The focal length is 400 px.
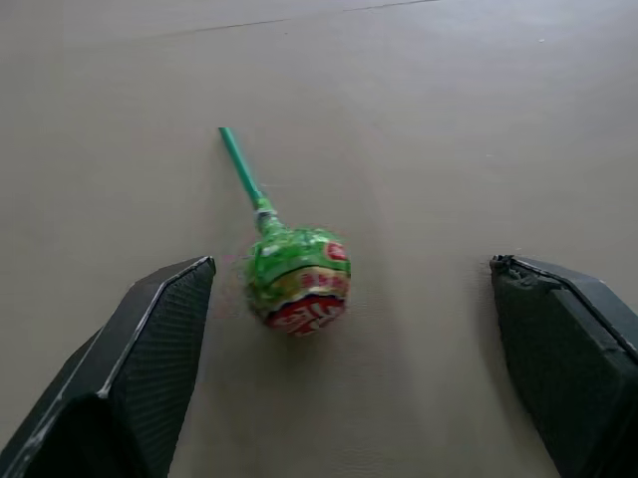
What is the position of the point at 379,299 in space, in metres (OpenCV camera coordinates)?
(0.017, 0.016, 0.103)

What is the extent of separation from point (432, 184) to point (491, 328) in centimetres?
4.8

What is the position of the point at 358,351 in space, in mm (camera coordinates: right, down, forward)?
(11, 28, 98)

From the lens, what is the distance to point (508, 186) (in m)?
0.12

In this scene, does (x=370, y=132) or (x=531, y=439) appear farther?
(x=370, y=132)

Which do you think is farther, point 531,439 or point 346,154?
point 346,154

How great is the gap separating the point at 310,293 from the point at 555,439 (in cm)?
5.4

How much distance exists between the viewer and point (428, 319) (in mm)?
99

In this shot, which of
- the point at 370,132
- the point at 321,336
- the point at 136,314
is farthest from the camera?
the point at 370,132

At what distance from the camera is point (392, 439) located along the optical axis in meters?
0.09

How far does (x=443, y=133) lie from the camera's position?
0.452ft

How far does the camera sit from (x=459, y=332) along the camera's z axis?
9.7cm

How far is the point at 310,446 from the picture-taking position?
8.5 centimetres

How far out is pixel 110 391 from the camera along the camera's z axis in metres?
0.06

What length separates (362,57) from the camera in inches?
6.81

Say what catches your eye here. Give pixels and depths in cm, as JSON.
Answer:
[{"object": "green-wrapped lollipop", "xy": [296, 282], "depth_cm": 9.0}]

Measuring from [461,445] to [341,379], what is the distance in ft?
0.10

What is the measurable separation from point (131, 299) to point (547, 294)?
78mm
